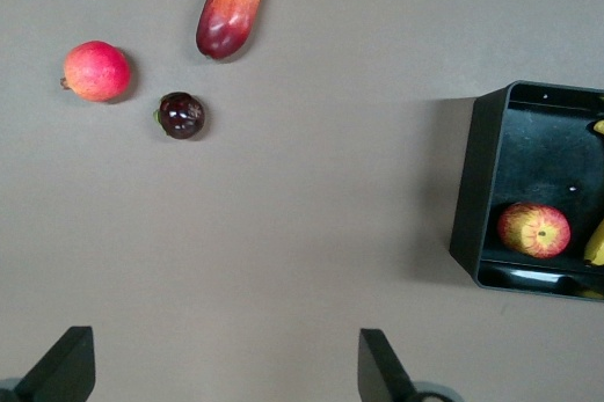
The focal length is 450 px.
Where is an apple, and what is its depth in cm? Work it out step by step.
Pixel: (533, 228)
Edge pixels: (526, 254), (542, 205)
Apparent size = √((542 - 526)² + (254 - 205)²) = 52 px
Physical size ≈ 6.3 cm
Distance from the camera = focal length × physical size / apparent size = 450 × 6.3 / 52 = 54.5 cm
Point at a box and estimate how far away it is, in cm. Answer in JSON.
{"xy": [481, 189], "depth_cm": 53.8}
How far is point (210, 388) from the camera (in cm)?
65.8
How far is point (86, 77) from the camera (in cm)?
54.6
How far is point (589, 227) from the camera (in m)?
0.611
